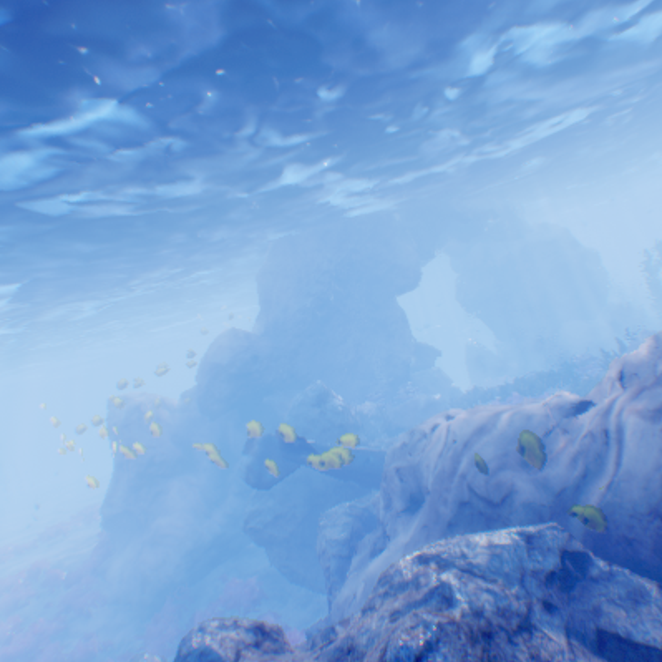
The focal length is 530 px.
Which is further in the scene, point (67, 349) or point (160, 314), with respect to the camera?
point (67, 349)

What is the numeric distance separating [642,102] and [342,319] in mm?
17292

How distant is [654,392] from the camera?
7.45 metres

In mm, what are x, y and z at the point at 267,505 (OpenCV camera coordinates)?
(-2205, 6178, 19105)

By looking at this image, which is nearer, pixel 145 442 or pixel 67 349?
pixel 145 442

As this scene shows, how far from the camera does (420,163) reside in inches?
880

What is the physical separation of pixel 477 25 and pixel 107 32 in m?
8.18

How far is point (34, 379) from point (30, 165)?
67382 millimetres

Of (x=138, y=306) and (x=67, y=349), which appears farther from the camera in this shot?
(x=67, y=349)

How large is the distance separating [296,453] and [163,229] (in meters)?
10.4

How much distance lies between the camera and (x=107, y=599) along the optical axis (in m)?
22.6

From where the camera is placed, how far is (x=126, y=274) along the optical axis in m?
27.2

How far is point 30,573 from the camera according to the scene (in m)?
25.7

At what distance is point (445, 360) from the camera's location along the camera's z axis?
59.6 m

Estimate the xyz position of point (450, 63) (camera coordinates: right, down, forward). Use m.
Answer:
(3.18, -7.07, 13.79)

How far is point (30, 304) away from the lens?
27.6 meters

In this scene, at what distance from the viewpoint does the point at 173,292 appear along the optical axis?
36494 millimetres

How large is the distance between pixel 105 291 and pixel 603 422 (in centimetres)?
2744

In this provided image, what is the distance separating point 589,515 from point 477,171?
891 inches

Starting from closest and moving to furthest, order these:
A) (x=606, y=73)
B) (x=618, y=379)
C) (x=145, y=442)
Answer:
(x=618, y=379) → (x=606, y=73) → (x=145, y=442)

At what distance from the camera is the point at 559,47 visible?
48.2 ft

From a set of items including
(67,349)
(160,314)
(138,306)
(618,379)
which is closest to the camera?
(618,379)

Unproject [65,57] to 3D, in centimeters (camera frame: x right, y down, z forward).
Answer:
(-463, -481, 936)
